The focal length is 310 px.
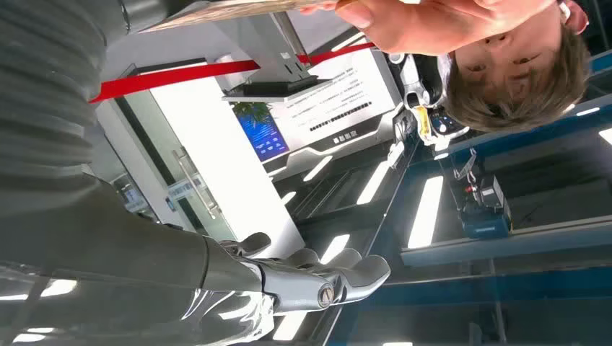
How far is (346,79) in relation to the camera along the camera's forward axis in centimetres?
637.6

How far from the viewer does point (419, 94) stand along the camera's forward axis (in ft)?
5.916

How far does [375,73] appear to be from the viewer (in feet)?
20.933

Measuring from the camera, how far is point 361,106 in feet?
21.018
